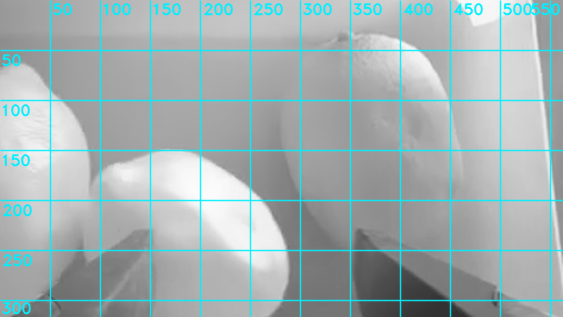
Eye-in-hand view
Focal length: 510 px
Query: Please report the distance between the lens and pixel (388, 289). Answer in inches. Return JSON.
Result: {"result_in": 3.6}
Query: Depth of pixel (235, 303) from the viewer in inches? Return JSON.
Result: {"result_in": 5.3}
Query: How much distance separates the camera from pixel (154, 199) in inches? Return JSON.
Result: {"result_in": 5.0}
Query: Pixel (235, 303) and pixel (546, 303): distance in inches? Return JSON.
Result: {"result_in": 3.7}
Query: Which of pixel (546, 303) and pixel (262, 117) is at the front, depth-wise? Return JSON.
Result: {"result": "pixel (546, 303)"}
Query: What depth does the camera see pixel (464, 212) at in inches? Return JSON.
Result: {"result_in": 7.0}
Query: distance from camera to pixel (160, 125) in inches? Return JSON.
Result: {"result_in": 7.0}
